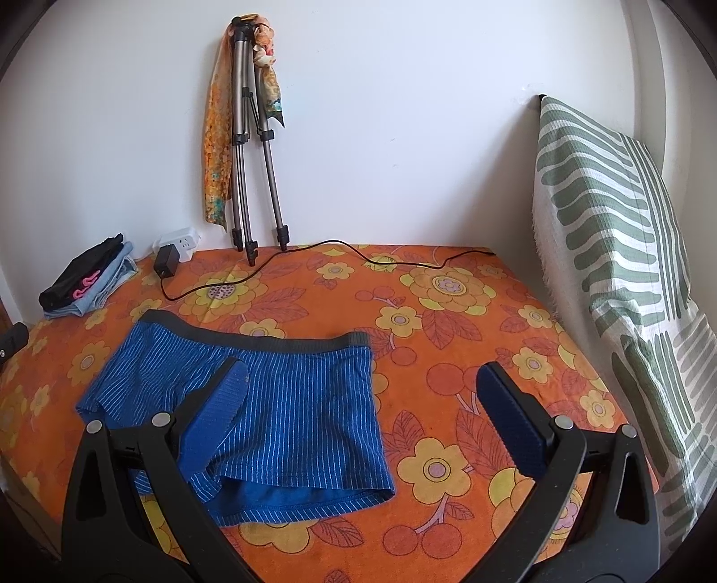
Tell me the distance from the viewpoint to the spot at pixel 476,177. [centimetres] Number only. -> 55.9
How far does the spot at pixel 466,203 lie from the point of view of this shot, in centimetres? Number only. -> 59.2
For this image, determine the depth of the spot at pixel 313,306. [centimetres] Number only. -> 42.4
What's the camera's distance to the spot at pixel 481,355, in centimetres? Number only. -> 33.9
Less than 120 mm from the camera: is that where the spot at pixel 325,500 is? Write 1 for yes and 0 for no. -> 0
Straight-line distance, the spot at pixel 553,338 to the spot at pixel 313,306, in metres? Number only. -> 0.392
